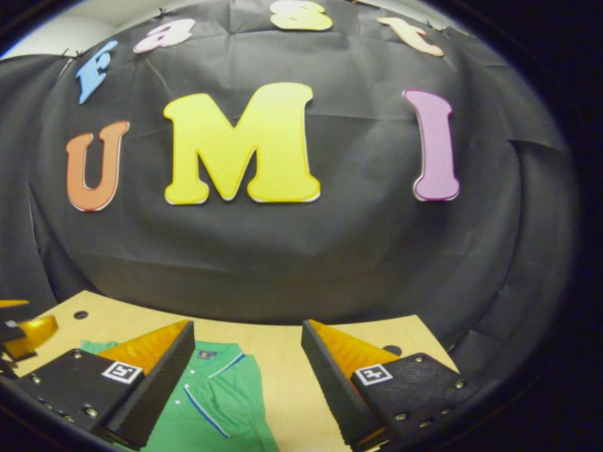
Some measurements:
Operator: Camera-to-point 192,228 range, in mm?
Robot: 459 millimeters.
Operator: Depth of point 216,203 from the viewer, in mm?
Robot: 459 millimeters.
Operator: If I'm looking through this camera, how far away is point 382,334, in mm?
Robot: 470 millimeters.
Operator: How far is it from point 216,203 over to point 305,244, in mm?
Robot: 223 millimeters.
Operator: If I'm looking through this camera, how far away is point 305,244, in mm?
Robot: 474 millimeters.
Operator: Quick one: depth of point 159,311, in mm?
Robot: 495 millimeters.
Operator: What's the distance to point 98,172 from the camera position, in mm?
Robot: 429 millimeters.
